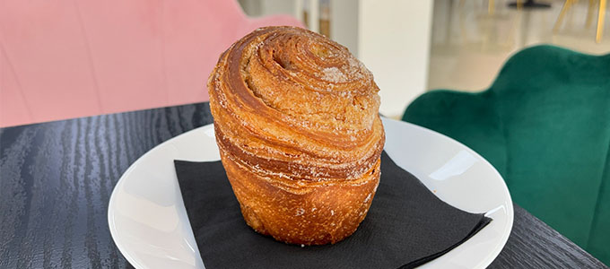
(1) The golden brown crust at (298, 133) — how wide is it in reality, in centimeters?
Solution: 7 cm
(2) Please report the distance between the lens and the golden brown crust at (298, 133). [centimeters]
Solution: 26 cm
